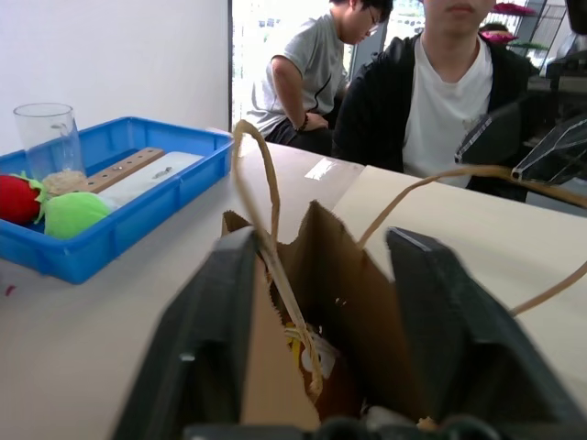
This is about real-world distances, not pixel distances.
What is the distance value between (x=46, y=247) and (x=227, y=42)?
110.1 centimetres

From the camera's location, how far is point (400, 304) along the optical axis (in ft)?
0.30

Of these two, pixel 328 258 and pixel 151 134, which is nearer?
pixel 328 258

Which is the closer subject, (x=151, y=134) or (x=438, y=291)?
(x=438, y=291)

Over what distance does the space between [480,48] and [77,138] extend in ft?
2.90

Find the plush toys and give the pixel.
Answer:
[326, 363]

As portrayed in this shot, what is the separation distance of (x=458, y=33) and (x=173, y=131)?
0.66 metres

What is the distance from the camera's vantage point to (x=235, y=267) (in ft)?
0.25

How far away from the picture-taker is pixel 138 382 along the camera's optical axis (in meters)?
0.07

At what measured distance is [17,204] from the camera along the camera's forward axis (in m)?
0.41

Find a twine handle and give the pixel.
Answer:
(266,221)

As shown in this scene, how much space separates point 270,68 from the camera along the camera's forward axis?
1.32m

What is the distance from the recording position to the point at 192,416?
2.61 inches

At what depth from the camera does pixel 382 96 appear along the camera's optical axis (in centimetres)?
91.8

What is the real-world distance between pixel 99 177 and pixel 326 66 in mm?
1164

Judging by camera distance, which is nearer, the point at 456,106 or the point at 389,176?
the point at 389,176

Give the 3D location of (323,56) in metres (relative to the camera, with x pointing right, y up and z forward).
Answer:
(0.127, 0.640, 1.402)

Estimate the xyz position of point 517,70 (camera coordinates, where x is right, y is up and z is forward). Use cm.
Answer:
(54.8, 36.5, 86.4)

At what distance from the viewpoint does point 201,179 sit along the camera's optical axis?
0.55m
